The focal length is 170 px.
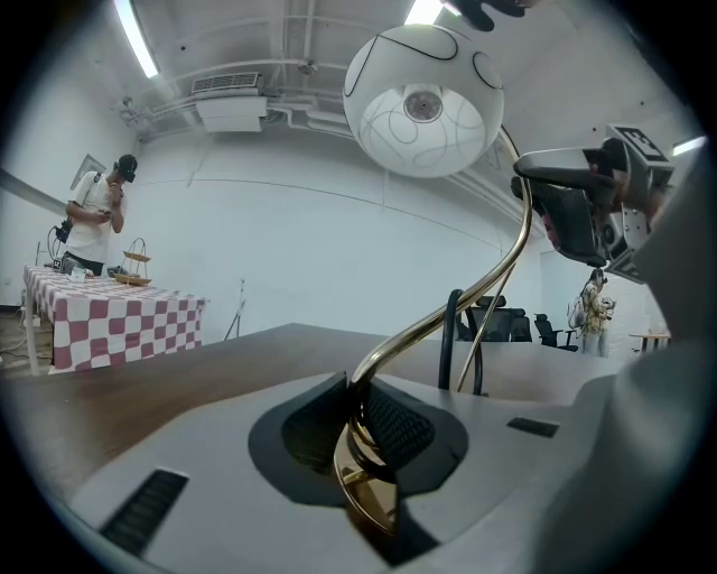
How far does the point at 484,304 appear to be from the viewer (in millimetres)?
1665

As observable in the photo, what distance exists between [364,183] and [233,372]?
2.31 m

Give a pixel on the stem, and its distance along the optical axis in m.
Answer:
(493, 280), 0.098 m

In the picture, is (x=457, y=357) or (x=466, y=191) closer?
(x=457, y=357)

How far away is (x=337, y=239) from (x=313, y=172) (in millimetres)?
951

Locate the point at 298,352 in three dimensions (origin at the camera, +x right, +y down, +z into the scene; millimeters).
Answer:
(-133, 151, 355)

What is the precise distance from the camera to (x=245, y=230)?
1.62 m

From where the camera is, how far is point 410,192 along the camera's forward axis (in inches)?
83.64

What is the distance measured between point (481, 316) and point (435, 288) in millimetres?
671

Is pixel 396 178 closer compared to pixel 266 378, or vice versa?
pixel 266 378

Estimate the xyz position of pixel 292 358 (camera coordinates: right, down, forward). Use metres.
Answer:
(-0.131, 0.147, 0.316)

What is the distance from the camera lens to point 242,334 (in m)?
1.56

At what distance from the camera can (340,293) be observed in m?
1.83

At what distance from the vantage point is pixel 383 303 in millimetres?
1935

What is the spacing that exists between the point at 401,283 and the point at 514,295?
2425 millimetres

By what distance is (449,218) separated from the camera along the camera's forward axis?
7.401ft

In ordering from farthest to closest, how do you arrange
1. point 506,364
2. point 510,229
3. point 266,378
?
point 510,229, point 506,364, point 266,378

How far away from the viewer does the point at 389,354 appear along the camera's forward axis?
0.08 m

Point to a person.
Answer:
[101, 213]
